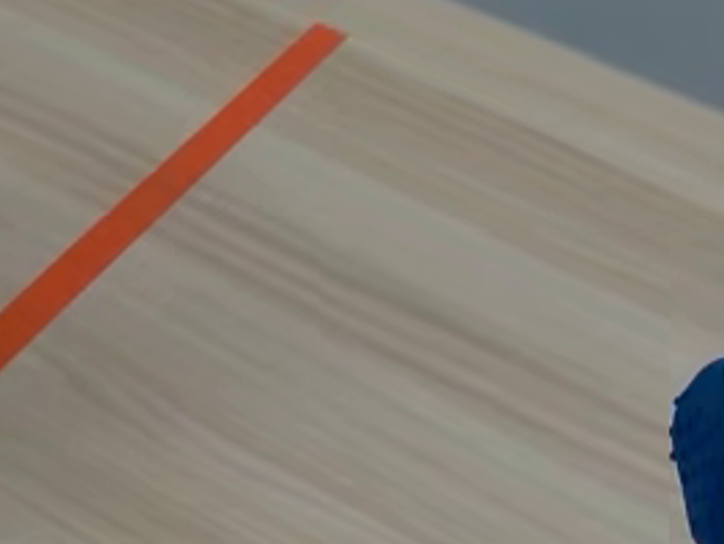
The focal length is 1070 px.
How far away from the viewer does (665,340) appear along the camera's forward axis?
45.5 cm

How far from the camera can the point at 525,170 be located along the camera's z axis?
1.689ft

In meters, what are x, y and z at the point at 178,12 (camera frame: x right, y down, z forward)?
(-0.095, -0.134, 0.565)

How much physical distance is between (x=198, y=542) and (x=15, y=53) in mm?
281

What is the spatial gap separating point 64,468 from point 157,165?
16.1 cm

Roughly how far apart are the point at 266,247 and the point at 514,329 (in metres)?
0.112

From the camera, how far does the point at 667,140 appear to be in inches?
21.23

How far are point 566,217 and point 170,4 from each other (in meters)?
0.237

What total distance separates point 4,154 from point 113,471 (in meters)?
0.175

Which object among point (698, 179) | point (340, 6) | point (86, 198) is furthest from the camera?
point (340, 6)

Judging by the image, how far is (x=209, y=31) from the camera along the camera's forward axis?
0.557 m

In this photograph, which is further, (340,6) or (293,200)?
(340,6)

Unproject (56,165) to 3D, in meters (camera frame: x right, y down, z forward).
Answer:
(-0.138, -0.048, 0.483)

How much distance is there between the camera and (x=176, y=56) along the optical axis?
0.541m

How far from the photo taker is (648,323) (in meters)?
0.460

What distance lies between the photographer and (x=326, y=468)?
397mm

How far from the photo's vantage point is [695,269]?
0.484m

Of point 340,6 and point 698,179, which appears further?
point 340,6

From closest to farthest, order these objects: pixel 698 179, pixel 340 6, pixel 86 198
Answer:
pixel 86 198 → pixel 698 179 → pixel 340 6

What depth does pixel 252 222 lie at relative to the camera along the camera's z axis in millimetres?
474

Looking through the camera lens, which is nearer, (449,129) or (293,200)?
(293,200)

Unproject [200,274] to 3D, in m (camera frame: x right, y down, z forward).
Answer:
(-0.068, 0.002, 0.451)

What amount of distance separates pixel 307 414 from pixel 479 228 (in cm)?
12.9
